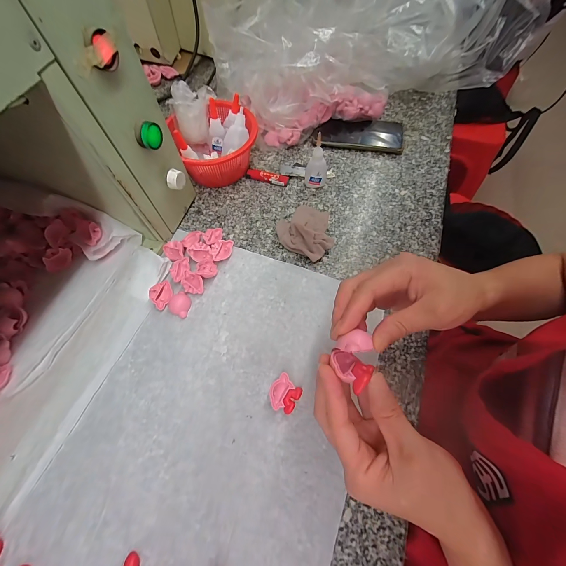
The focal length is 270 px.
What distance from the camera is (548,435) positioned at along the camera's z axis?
19.3 cm

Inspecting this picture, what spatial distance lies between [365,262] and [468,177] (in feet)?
2.94

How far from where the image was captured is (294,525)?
25.8 cm

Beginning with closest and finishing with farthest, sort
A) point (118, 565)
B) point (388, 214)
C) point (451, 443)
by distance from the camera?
1. point (118, 565)
2. point (451, 443)
3. point (388, 214)

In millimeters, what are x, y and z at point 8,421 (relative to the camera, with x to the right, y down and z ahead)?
(-296, 149, 288)

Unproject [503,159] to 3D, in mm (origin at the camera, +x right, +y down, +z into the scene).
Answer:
(801, -450, 972)

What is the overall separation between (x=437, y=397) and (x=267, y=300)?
0.839 ft

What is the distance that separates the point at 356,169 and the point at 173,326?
396 mm

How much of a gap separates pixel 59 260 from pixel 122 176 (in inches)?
6.89

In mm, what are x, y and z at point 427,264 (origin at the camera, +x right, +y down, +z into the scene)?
(116, -15, 214)

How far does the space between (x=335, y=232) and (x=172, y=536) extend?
1.333 ft

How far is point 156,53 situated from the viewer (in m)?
0.59

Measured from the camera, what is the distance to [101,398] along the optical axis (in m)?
0.31

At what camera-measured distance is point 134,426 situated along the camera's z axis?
298mm

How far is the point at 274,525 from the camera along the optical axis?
0.842ft

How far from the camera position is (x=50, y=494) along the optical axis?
273 millimetres

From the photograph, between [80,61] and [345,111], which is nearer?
[80,61]

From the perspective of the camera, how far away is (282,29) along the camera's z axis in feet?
1.34

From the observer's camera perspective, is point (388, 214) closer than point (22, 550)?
No

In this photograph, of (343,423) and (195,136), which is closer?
(343,423)

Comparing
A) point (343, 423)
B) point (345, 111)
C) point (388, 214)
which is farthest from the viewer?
point (345, 111)

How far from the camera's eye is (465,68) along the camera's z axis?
1.905 feet

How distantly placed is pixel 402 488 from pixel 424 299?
0.13 meters
